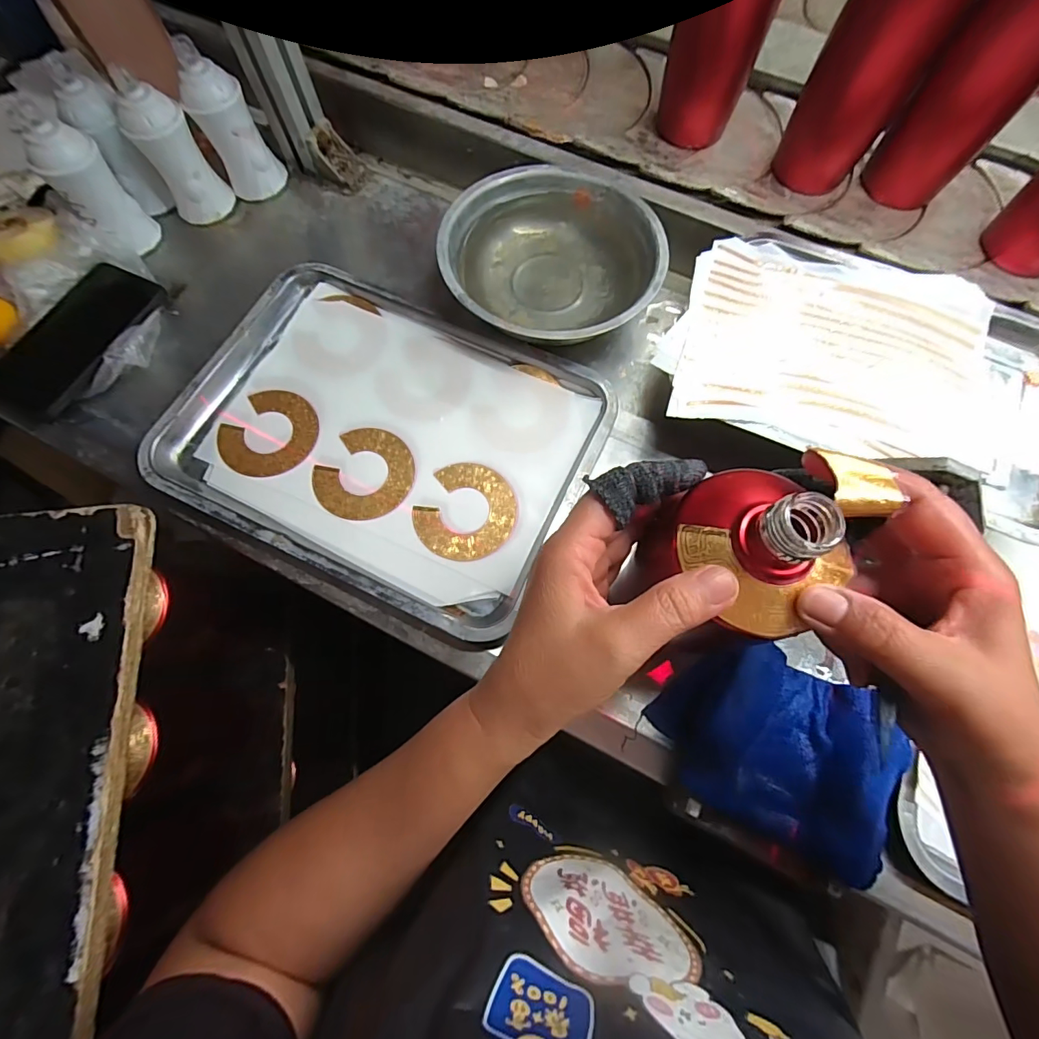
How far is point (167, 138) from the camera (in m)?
0.43
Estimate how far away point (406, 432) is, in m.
0.39
